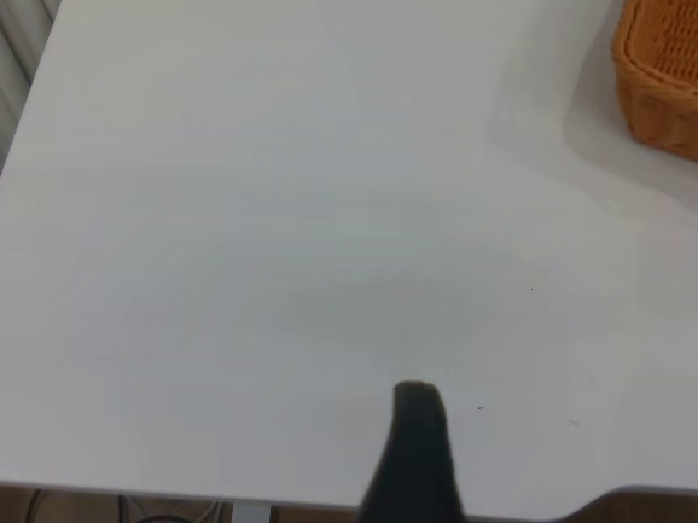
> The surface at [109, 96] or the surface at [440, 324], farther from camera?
Farther: the surface at [109, 96]
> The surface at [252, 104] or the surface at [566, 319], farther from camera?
Farther: the surface at [252, 104]
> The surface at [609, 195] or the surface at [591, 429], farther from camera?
Farther: the surface at [609, 195]
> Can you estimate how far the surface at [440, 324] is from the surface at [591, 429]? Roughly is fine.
Roughly 11 cm in a straight line.
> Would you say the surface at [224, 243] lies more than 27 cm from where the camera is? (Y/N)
Y
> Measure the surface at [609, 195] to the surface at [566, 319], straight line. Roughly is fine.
~11 cm
